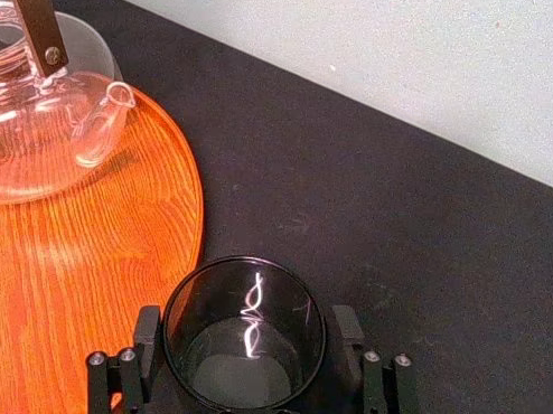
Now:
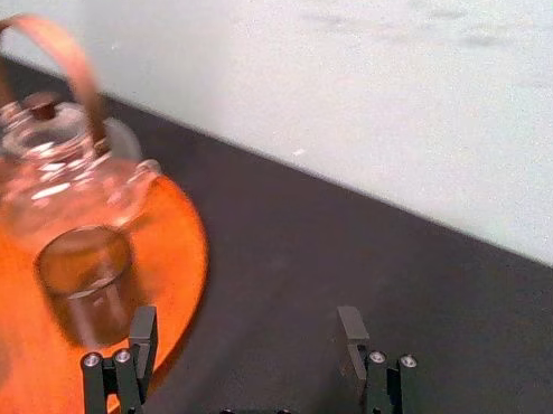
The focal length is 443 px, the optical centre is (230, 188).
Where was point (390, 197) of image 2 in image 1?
[449, 135]
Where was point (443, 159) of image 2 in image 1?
[541, 89]
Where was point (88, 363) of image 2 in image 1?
on the gripper
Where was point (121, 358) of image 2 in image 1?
on the gripper
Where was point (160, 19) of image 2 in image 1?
out of view
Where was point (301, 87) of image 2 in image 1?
out of view
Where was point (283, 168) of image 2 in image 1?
[310, 89]
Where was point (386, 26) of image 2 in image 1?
out of view
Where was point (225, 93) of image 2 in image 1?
out of view
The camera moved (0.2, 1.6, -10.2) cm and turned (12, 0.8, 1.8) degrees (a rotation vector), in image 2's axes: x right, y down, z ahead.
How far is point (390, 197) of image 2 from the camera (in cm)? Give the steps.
Same point in image 1: (449, 135)
Lens distortion: small
Without the rotation = (449, 135) rotated by (-12, -0.8, -1.8) degrees = (440, 221)
Disparity in x = 440 - 390 = 50 px
Pixels from centre = 440 - 230 = 210 px
Depth = (focal length · move right - pixels from centre · move ahead) / disparity = (443 · 0.2 - 210 · (-10.2)) / 50 = (88.6 - (-2142)) / 50 = 2230.6 / 50 = 44.6 cm
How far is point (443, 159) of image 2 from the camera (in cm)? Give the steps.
Same point in image 1: (541, 89)
Lens distortion: small
Without the rotation = (541, 89) rotated by (-12, -0.8, -1.8) degrees = (522, 175)
Disparity in x = 522 - 443 = 79 px
Pixels from centre = 522 - 230 = 292 px
Depth = (focal length · move right - pixels from centre · move ahead) / disparity = (443 · 0.2 - 292 · (-10.2)) / 79 = (88.6 - (-2978.4)) / 79 = 3067 / 79 = 38.8 cm
